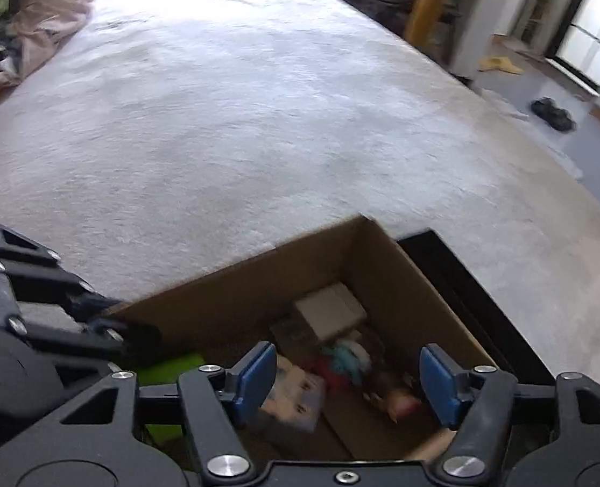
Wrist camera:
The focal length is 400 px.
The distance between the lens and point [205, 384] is 86 mm.
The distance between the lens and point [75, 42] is 589 mm.
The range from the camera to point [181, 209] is 357 mm.
